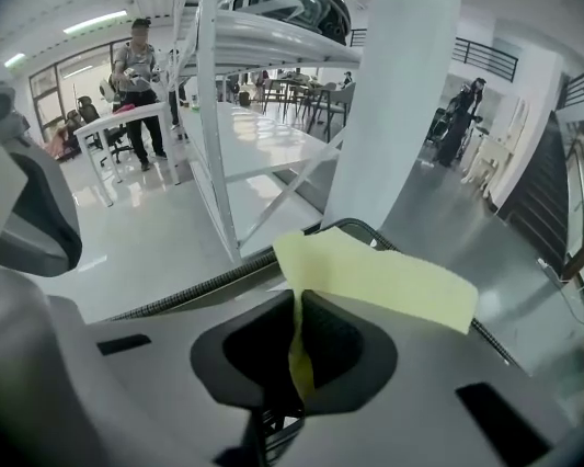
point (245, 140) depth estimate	686 millimeters
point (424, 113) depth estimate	370 millimeters
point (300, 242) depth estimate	129 millimeters
